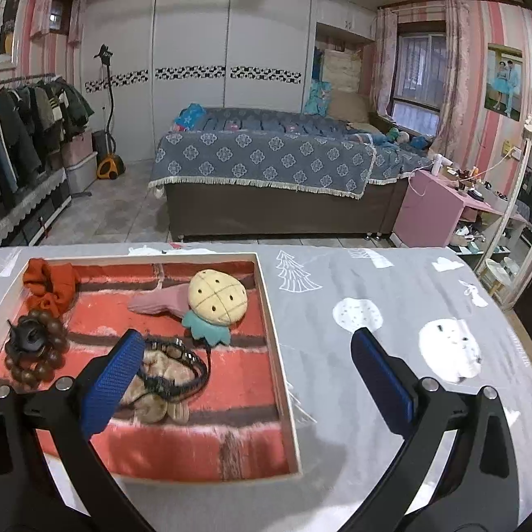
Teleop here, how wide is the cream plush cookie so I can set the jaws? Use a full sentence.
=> The cream plush cookie is approximately 0.060 meters in width.
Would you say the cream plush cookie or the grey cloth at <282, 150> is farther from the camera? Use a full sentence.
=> Of the cream plush cookie and the grey cloth at <282, 150>, the camera is farther from the grey cloth.
